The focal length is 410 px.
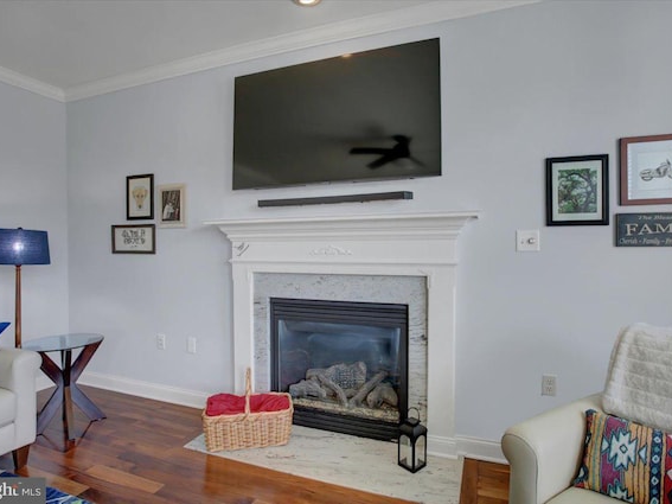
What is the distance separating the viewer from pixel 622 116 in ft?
6.63

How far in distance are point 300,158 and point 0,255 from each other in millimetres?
2075

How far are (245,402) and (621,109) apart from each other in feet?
8.45

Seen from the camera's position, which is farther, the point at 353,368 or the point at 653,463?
the point at 353,368

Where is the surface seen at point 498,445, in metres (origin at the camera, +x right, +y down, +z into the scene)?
(0.90, 1.08, 2.29)

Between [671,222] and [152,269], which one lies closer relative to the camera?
[671,222]

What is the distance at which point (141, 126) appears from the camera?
10.8ft

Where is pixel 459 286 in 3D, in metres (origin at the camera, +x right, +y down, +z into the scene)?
(0.70, 0.20, 2.35)

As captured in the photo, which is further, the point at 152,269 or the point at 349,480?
the point at 152,269

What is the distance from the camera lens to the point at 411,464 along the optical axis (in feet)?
7.17

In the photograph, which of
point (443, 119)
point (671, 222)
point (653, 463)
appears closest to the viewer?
point (653, 463)

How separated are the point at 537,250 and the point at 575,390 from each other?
748 millimetres

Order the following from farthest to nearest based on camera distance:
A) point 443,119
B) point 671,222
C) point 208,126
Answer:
point 208,126 > point 443,119 > point 671,222

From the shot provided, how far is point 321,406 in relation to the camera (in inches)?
107

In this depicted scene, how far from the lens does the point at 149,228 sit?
3.27 metres

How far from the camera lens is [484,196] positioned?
229 centimetres

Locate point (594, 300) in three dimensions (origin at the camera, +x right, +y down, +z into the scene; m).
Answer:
(1.31, 0.25, 2.08)

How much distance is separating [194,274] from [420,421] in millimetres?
1880

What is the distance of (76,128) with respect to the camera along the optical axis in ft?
11.9

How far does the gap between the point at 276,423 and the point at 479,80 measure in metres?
2.28

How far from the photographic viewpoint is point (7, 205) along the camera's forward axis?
3.29 meters

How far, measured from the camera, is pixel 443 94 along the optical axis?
235cm

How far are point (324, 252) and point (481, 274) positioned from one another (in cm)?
95
